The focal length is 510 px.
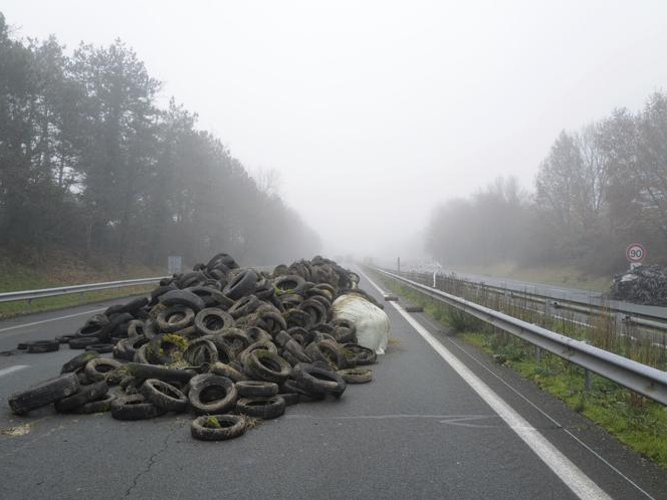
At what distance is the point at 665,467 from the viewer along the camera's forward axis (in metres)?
3.79

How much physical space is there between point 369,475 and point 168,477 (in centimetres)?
147

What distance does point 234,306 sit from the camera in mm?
9405

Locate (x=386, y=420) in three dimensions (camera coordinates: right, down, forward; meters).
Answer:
(0.53, 1.72, 5.13)

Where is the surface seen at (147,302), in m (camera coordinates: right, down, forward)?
(-4.06, 1.15, 11.14)

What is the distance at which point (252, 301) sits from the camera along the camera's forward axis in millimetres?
9267

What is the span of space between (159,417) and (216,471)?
5.79 ft

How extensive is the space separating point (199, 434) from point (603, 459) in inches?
133

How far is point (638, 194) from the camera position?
31.8 metres

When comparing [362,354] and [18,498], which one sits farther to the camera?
[362,354]

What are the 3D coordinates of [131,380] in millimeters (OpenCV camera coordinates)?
(-2387, 1536, 6039)

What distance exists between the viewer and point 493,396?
235 inches

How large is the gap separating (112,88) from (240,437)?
109 feet

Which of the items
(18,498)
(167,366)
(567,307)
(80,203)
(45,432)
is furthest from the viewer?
(80,203)

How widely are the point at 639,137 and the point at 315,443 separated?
34.3m

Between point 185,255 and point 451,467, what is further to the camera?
point 185,255

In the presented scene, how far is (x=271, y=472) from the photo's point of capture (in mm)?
3806

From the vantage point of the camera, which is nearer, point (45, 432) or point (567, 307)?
point (45, 432)

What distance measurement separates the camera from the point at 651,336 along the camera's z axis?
7.81 m

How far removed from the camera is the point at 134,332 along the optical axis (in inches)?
353

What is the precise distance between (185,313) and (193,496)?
5866mm

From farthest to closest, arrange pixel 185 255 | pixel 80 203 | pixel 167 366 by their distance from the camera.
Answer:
1. pixel 185 255
2. pixel 80 203
3. pixel 167 366

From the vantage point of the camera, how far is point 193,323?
8421mm
